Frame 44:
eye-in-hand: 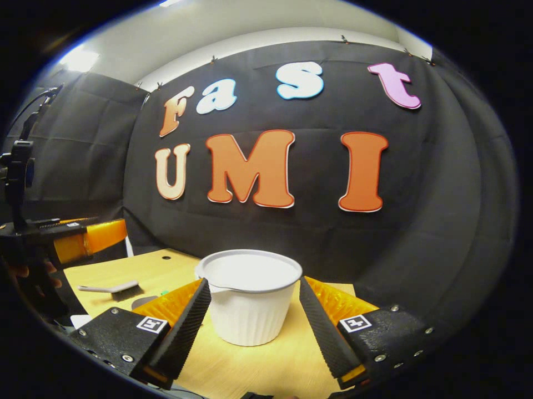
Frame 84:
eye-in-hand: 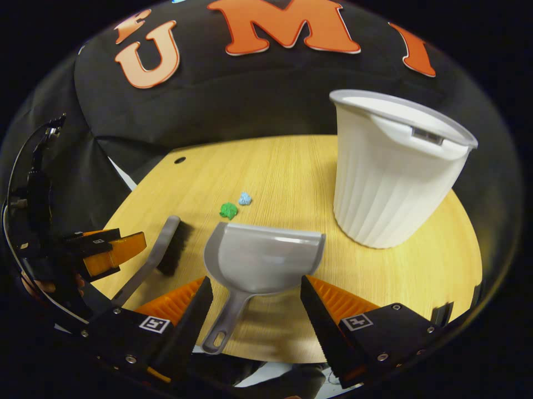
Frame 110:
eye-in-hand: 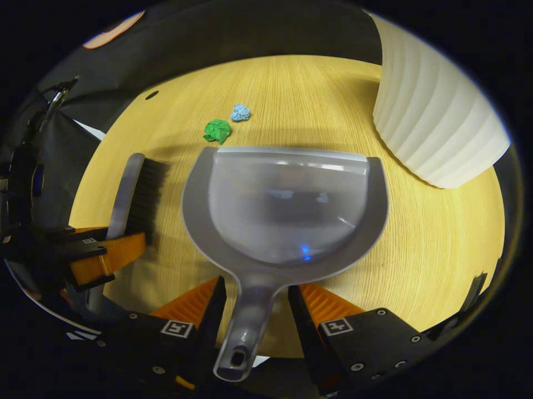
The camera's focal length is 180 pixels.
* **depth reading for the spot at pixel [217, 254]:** 14 centimetres
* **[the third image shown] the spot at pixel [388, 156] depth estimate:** 19 centimetres
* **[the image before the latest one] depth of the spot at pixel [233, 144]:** 67 centimetres
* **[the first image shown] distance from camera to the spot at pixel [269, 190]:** 63 centimetres
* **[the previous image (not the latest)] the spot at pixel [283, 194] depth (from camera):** 40 centimetres
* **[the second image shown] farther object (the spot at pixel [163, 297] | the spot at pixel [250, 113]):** The spot at pixel [250, 113]
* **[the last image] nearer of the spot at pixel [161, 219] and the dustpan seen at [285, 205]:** The dustpan seen at [285, 205]
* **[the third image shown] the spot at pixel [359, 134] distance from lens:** 21 centimetres
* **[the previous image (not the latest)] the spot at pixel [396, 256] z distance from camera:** 23 centimetres
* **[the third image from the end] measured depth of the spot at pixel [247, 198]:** 66 centimetres
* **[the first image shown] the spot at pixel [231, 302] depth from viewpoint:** 26 centimetres
